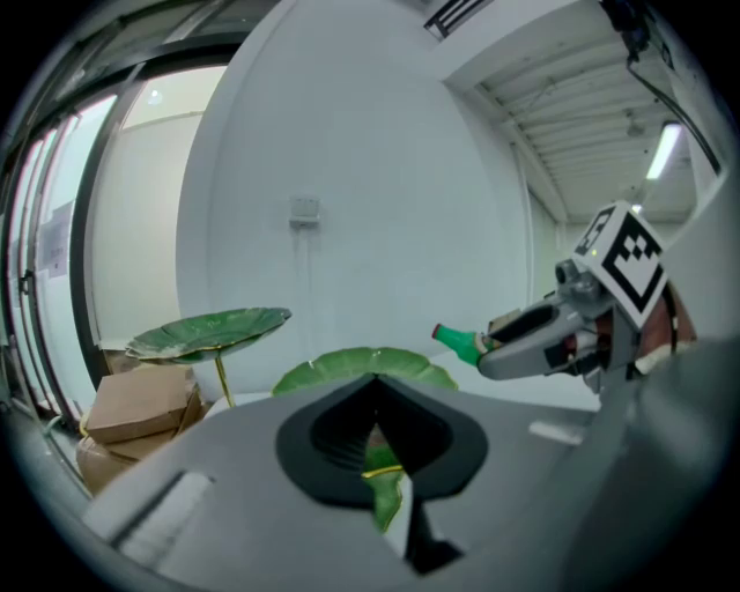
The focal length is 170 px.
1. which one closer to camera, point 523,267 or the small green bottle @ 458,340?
the small green bottle @ 458,340
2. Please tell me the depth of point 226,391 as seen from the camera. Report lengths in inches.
5.6 inches
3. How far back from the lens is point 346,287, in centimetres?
55.9 centimetres
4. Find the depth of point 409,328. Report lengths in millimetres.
686 millimetres
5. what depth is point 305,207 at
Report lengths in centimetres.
45.8 centimetres
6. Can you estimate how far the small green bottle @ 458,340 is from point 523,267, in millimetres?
1720 millimetres
